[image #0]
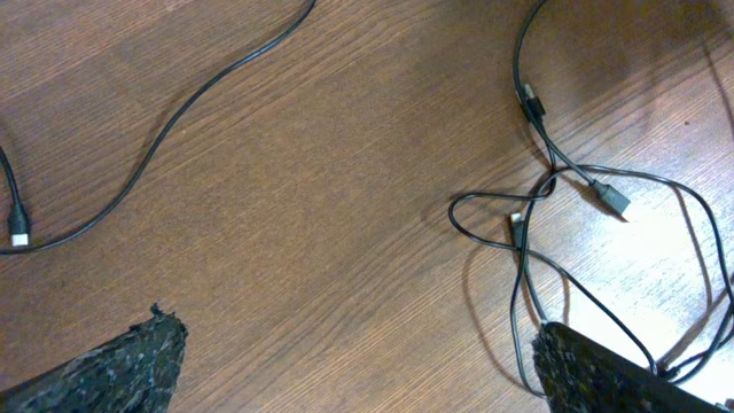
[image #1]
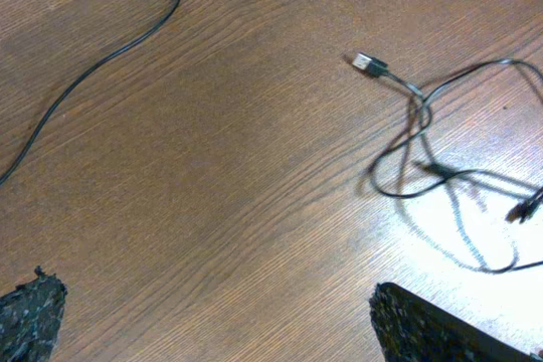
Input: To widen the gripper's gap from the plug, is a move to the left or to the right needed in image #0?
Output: Right.
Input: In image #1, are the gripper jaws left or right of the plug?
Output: Left.
